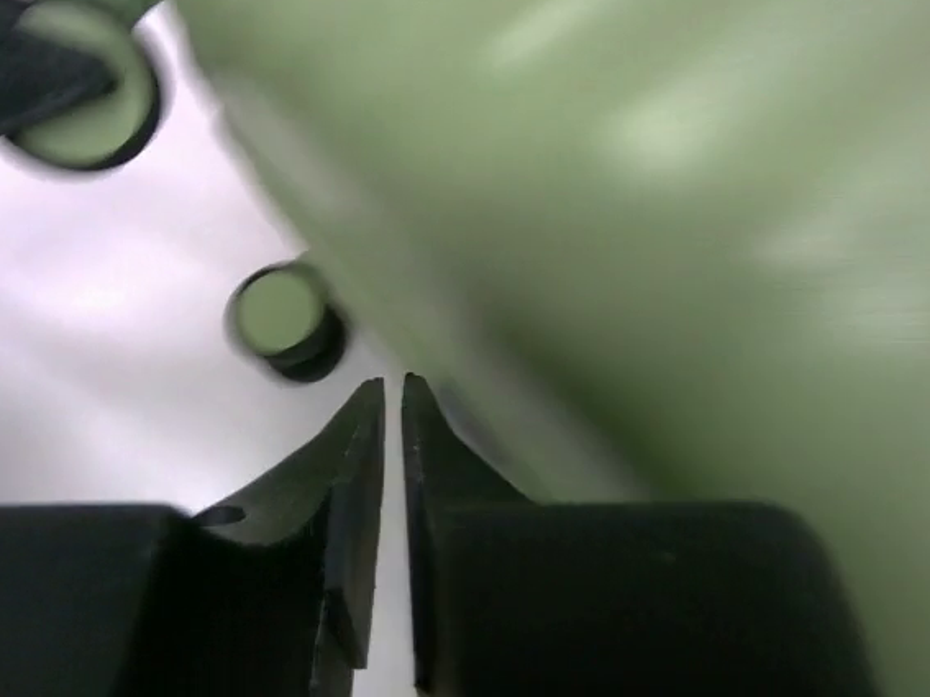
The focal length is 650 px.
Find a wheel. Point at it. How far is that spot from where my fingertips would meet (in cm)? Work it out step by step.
Where the fingertips would meet: pixel (393, 392), depth: about 14.9 cm
Wheel: pixel (284, 320), depth: about 34.2 cm
Forward = object depth - fingertip depth = 34.2 - 14.9 = 19.3 cm
Right of the fingertips: about -6.4 cm
Down from the fingertips: about -1.3 cm
Total distance = sqrt(forward^2 + right^2 + down^2) = sqrt(19.3^2 + (-6.4)^2 + (-1.3)^2) = 20.4 cm
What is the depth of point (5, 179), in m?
0.53
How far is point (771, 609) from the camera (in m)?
0.03
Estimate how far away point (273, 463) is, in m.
0.35
